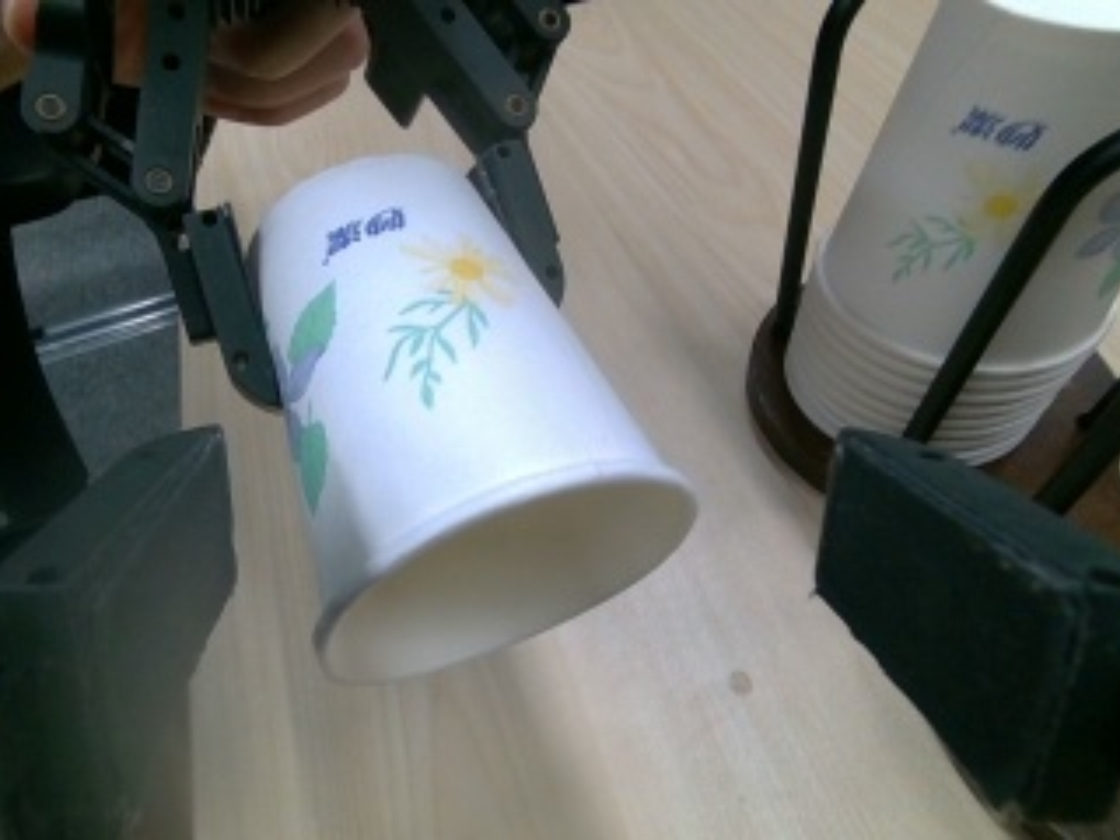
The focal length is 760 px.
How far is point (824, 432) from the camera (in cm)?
23.5
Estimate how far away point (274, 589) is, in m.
0.239
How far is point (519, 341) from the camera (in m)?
0.113
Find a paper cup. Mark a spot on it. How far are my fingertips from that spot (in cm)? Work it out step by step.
Where the fingertips would meet: pixel (516, 463), depth ≈ 11.2 cm
Paper cup: pixel (498, 502), depth ≈ 9.4 cm
Forward = object depth - fingertip depth = 9.4 - 11.2 = -1.8 cm
Right of the fingertips ≈ -0.4 cm
Down from the fingertips ≈ 0.4 cm
Straight-line distance = √(forward² + right² + down²) = √((-1.8)² + (-0.4)² + 0.4²) = 1.9 cm
